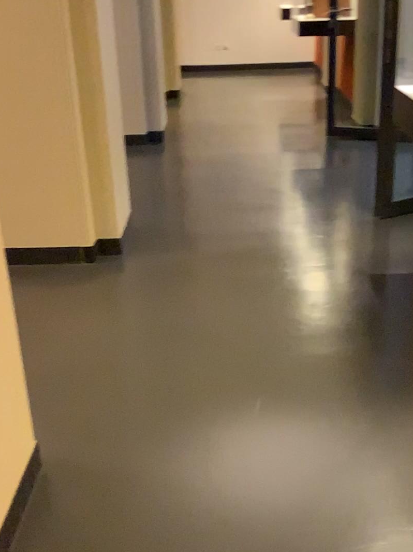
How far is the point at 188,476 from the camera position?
7.99ft

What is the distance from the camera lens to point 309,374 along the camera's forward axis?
3023 mm

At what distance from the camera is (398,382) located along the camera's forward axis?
293 centimetres

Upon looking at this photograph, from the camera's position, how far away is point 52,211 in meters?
4.33

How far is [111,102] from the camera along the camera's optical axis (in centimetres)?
444

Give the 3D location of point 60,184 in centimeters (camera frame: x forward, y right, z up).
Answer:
(429, -74, 46)

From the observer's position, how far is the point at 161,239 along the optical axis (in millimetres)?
4712

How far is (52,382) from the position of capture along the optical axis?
3063 mm

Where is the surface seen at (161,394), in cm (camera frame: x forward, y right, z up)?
(293, -16, -43)

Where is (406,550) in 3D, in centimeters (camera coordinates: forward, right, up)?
(205, 51, -70)

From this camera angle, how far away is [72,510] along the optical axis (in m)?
2.29

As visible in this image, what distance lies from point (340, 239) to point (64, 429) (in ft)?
7.58

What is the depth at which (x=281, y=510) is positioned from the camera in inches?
88.3
